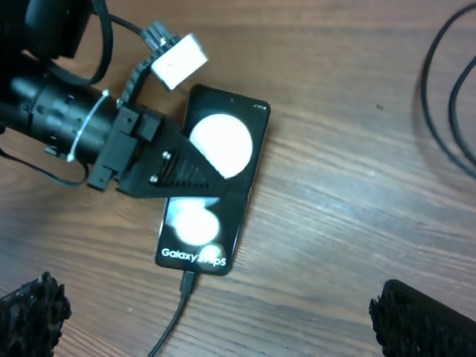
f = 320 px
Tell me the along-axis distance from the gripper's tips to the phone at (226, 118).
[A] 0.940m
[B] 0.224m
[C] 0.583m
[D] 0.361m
[B] 0.224m
